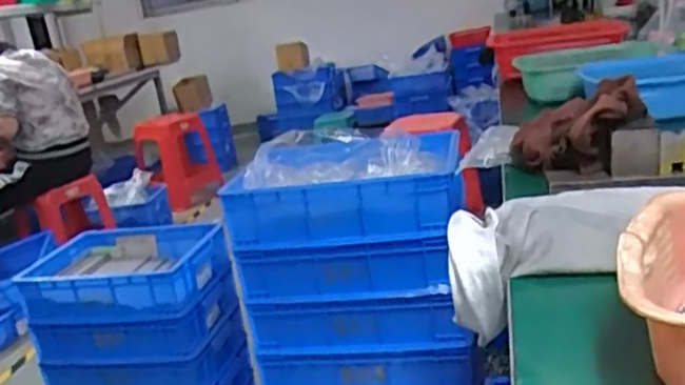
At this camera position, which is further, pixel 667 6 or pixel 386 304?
pixel 667 6

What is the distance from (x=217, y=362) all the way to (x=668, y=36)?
4.097 feet

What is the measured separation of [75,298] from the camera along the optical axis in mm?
1463

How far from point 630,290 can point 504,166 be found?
0.566 metres

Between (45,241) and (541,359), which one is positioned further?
(45,241)

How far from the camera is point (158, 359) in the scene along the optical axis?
1.477 meters

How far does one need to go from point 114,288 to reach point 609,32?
3.931ft

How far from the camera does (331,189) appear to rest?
44.32 inches

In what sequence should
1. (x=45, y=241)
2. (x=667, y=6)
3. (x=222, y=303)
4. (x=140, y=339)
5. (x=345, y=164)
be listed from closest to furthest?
(x=345, y=164) < (x=140, y=339) < (x=222, y=303) < (x=667, y=6) < (x=45, y=241)

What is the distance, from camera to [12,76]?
8.040ft

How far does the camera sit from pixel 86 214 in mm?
2698

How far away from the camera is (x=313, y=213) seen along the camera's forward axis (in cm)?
114.1

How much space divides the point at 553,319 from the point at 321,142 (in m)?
0.782

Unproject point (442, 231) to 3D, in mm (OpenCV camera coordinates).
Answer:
(160, 63, 1101)

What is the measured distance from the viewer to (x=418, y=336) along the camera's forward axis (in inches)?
46.43

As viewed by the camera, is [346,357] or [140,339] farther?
[140,339]

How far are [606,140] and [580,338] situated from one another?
0.297m

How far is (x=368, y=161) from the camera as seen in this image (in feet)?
4.066

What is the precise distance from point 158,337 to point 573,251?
106.2cm

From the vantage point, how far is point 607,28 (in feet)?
4.989

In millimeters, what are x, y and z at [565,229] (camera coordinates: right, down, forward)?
(202, 34, 621)

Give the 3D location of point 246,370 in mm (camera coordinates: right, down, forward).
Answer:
(-236, 437, 1681)

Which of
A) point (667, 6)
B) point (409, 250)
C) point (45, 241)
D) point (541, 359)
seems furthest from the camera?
point (45, 241)
